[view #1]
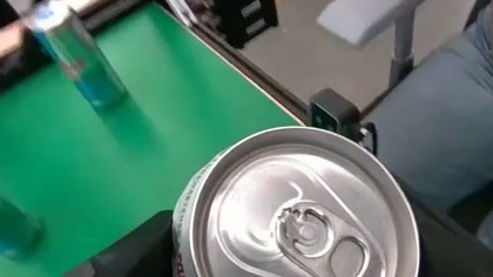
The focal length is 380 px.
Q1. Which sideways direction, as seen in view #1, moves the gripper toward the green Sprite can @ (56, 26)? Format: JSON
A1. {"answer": "left"}

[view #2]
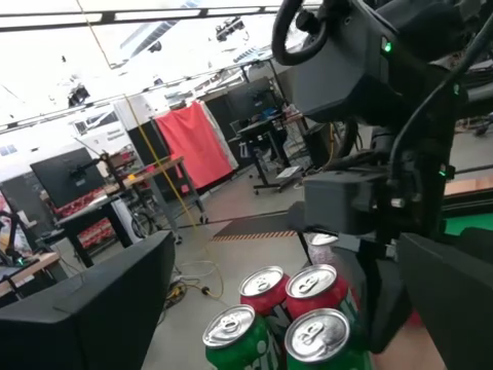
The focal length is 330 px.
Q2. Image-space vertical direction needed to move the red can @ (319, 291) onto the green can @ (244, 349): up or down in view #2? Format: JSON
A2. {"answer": "down"}

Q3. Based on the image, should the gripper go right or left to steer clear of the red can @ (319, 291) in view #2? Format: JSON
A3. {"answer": "left"}

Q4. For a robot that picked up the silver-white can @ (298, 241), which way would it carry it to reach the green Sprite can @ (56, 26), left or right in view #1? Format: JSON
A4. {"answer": "left"}

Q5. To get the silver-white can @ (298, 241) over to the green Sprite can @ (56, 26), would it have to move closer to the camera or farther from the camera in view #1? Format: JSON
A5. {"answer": "farther"}

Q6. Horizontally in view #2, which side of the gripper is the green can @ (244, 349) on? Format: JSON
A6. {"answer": "left"}

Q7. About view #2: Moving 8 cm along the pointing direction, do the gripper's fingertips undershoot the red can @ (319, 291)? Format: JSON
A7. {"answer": true}

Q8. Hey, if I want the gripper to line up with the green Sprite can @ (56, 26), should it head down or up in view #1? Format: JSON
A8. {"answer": "up"}

